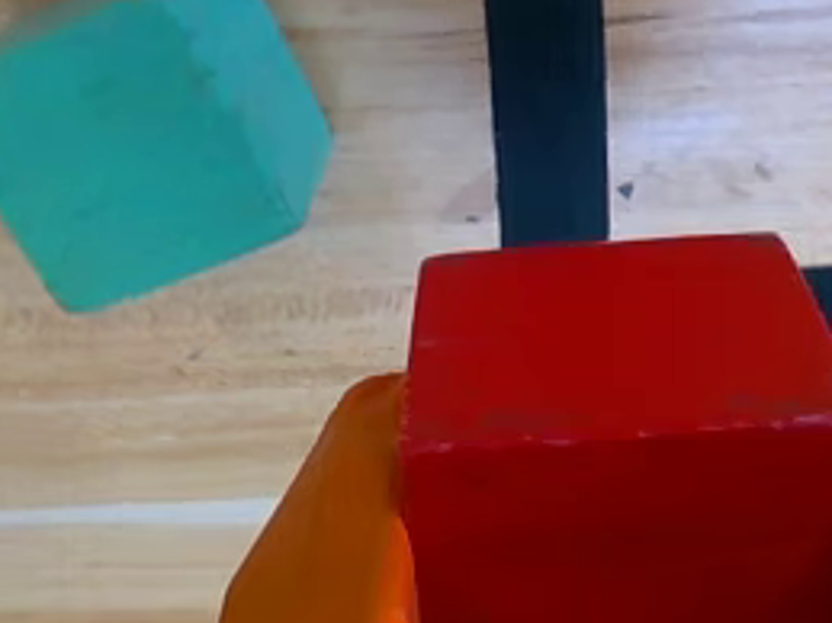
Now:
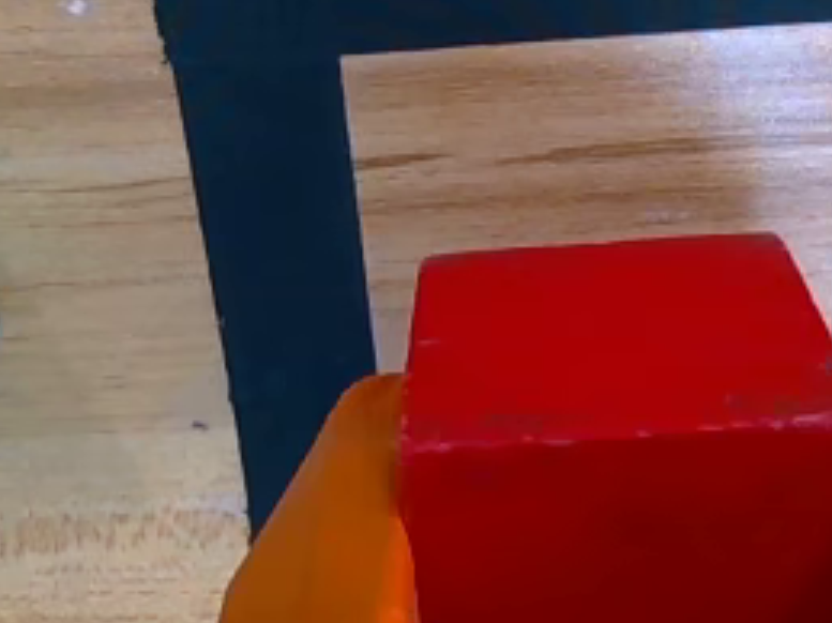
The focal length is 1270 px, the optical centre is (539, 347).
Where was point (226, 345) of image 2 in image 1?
[498, 157]
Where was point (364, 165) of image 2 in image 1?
[612, 22]
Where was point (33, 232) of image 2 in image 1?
[366, 68]
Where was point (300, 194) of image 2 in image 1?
[564, 43]
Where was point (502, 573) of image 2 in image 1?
moved
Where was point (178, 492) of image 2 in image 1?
hidden
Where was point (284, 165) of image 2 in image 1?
[554, 20]
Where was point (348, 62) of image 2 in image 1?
out of view
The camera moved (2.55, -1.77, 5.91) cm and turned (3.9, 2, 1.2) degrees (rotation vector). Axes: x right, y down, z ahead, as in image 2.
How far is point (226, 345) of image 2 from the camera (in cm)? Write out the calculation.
Match in image 1: (498, 157)
Lens distortion: small
Without the rotation = (498, 157) rotated by (-3.9, -2, -1.2) degrees = (451, 246)
Disparity in x = 451 - 226 = 225 px
Pixels from centre = 451 - 539 = -88 px
Depth = (focal length * move right - pixels from centre * move ahead) / disparity = (1270 * 2.55 - (-88) * 5.91) / 225 = (3238.5 - (-520.08)) / 225 = 3758.58 / 225 = 16.7 cm
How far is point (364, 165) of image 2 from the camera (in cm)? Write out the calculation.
Match in image 1: (612, 22)
Lens distortion: small
Without the rotation = (612, 22) rotated by (-3.9, -2, -1.2) degrees = (561, 112)
Disparity in x = 561 - 364 = 197 px
Pixels from centre = 561 - 539 = 22 px
Depth = (focal length * move right - pixels from centre * move ahead) / disparity = (1270 * 2.55 - 22 * 5.91) / 197 = (3238.5 - 130.02) / 197 = 3108.48 / 197 = 15.8 cm
